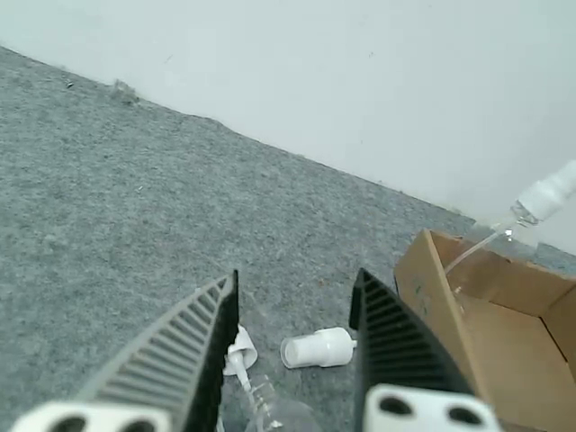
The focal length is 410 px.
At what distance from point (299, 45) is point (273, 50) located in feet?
0.105

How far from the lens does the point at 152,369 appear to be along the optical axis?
8.8cm

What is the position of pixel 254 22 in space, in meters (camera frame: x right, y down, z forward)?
(-0.038, -0.227, 0.468)

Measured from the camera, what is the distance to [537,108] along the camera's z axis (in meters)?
0.473

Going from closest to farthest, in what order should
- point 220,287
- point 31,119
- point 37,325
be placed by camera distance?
point 220,287
point 37,325
point 31,119

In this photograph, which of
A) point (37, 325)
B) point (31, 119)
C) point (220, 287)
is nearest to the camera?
point (220, 287)

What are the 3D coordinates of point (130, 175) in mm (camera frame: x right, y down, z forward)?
(-155, -44, 401)

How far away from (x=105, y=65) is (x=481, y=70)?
45.4 centimetres

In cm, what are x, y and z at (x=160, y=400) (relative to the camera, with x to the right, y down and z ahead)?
(-2.5, 3.6, 8.0)

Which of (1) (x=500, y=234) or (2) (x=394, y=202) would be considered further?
(2) (x=394, y=202)

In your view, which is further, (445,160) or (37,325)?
(445,160)

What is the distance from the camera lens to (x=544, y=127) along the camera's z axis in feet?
1.591

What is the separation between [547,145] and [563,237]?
0.154 meters

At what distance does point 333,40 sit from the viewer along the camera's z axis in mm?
469

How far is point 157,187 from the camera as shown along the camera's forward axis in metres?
0.400

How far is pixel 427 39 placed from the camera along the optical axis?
452mm

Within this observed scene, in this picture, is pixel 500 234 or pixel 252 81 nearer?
pixel 500 234

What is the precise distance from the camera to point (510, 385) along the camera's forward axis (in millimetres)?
365

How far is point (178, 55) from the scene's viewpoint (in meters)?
0.503

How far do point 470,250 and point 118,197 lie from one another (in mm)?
329

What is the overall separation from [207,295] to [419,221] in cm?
44.1

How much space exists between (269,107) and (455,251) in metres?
0.288

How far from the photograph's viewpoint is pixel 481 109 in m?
0.487
